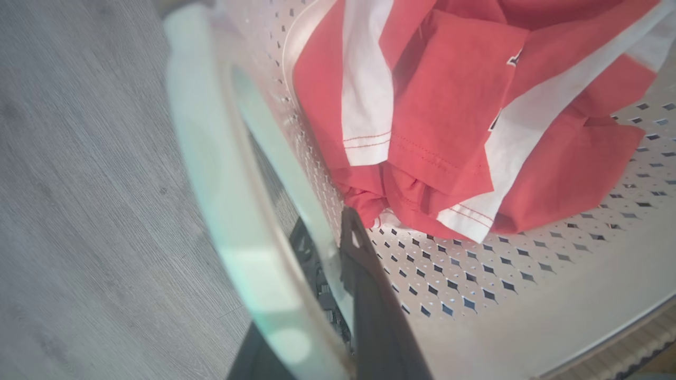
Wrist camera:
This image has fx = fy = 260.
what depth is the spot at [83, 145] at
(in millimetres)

362 millimetres

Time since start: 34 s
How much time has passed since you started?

34 s

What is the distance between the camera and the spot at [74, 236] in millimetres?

385 millimetres

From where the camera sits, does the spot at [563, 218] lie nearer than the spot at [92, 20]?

yes

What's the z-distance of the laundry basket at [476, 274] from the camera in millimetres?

168 millimetres

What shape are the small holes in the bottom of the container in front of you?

Diamond-shaped

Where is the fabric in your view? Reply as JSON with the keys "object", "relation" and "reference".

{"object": "red and white fabric", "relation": "in", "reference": "perforated basket"}

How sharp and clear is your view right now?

The view is hazy and washed out, with the closest parts blurred.

